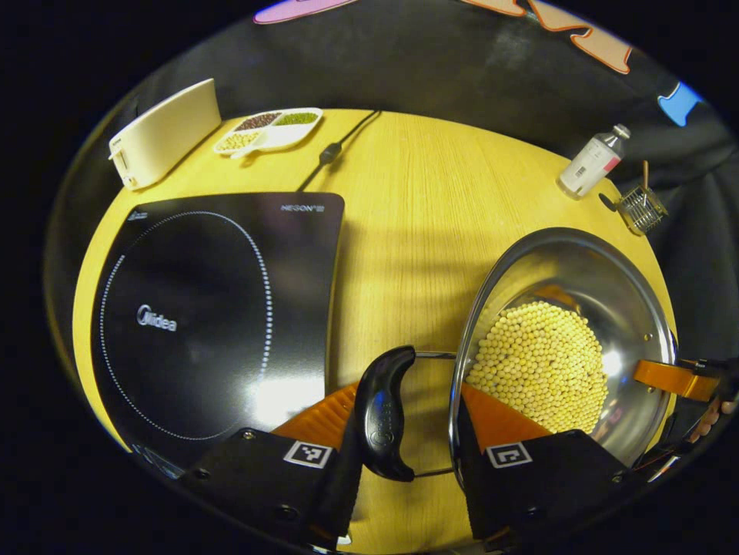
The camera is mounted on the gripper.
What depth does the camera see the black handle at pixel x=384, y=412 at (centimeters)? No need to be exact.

~9 cm

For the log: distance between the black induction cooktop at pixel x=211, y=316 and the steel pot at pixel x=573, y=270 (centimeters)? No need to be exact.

~26 cm

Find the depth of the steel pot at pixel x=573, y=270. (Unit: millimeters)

~146 mm

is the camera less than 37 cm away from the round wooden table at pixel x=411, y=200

yes

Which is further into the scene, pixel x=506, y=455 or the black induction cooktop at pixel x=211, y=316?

the black induction cooktop at pixel x=211, y=316

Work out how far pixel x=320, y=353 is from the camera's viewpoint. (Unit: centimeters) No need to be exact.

~13 cm

